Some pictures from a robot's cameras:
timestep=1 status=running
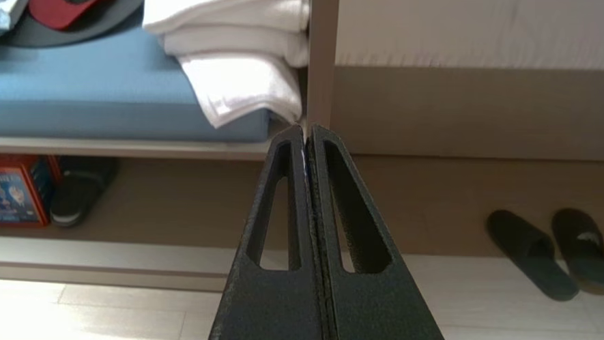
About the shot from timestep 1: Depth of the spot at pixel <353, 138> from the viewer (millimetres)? 1385 millimetres
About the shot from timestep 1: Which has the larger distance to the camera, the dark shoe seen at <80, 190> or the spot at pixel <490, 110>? The spot at pixel <490, 110>
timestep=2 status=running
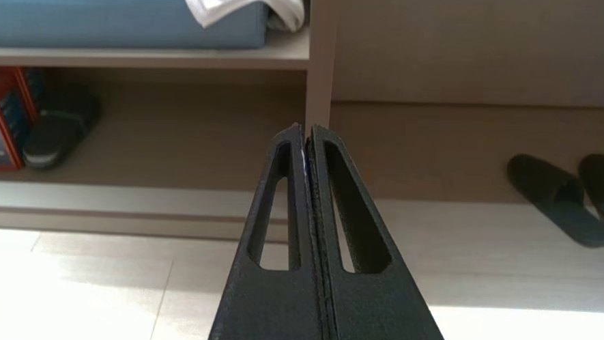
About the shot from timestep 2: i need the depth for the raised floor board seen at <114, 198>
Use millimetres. 916 millimetres
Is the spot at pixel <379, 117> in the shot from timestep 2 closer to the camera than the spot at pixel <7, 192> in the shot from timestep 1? Nope
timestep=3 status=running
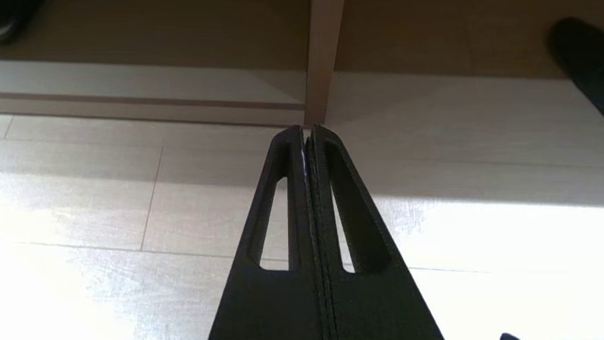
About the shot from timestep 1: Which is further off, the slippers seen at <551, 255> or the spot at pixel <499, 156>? The spot at pixel <499, 156>
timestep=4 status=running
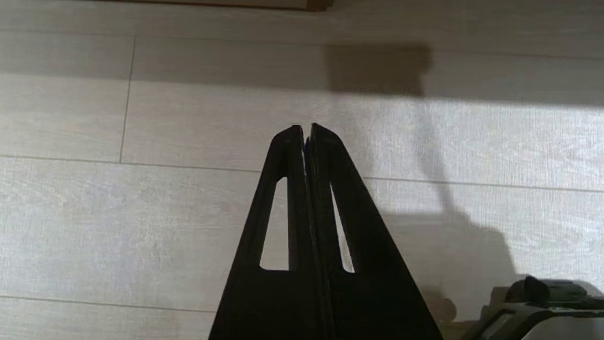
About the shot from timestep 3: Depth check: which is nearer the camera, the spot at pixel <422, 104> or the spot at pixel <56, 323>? The spot at pixel <56, 323>
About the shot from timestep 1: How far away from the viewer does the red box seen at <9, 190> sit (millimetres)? 998 millimetres
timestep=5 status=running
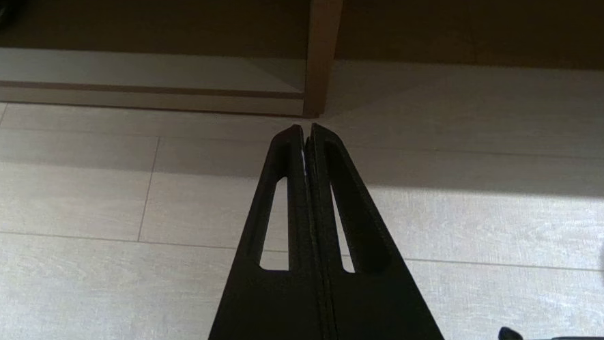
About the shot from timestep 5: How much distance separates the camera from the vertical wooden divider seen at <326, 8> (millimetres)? 576 millimetres
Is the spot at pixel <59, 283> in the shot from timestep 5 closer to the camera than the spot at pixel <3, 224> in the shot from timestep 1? Yep
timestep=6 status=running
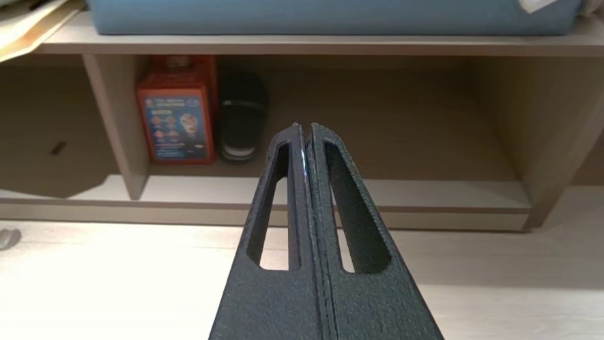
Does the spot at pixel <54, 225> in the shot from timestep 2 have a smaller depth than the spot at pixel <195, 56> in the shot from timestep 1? Nope
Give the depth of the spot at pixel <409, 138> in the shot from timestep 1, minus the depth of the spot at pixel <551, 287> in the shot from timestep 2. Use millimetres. 501 millimetres
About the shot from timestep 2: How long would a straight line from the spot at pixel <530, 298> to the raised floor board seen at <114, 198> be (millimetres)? 839 millimetres
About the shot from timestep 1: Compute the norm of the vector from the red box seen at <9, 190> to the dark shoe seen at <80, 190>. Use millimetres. 160 millimetres
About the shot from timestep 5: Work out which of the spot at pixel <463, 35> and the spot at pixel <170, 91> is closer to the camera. The spot at pixel <170, 91>
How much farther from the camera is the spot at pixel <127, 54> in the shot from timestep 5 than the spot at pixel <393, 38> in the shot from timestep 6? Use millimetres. 116 millimetres
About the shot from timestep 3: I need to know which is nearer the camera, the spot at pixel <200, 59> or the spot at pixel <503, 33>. The spot at pixel <200, 59>
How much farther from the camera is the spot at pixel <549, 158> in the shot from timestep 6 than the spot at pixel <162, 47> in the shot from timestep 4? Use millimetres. 203 millimetres
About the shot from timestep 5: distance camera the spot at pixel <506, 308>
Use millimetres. 694 millimetres
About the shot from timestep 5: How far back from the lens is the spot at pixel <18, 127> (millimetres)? 783 millimetres
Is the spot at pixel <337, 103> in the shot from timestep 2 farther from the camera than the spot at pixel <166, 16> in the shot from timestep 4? Yep
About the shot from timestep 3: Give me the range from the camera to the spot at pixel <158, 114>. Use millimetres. 798 millimetres
